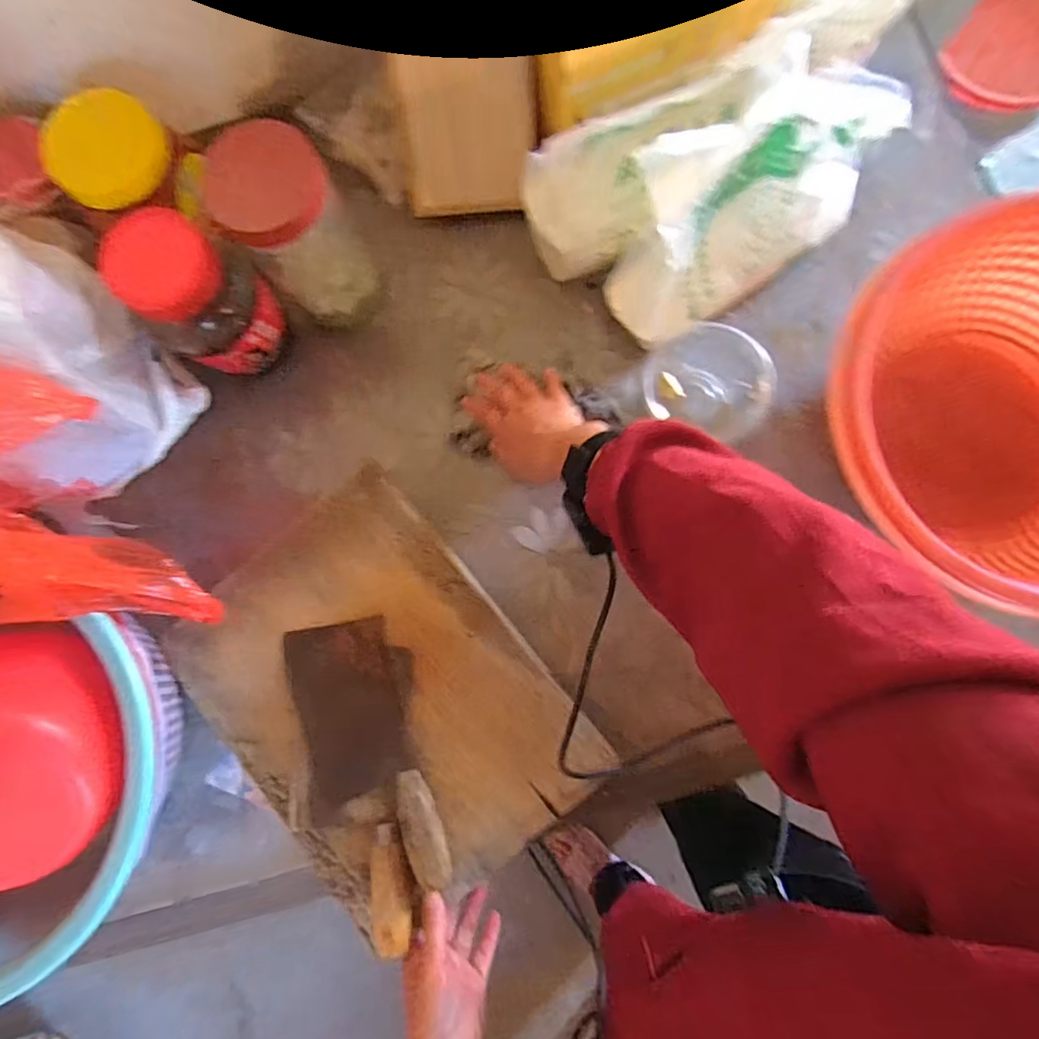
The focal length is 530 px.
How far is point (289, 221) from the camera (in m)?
0.456
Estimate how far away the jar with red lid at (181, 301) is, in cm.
50.5
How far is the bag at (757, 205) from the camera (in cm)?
47.7
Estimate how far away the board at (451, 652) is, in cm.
51.1
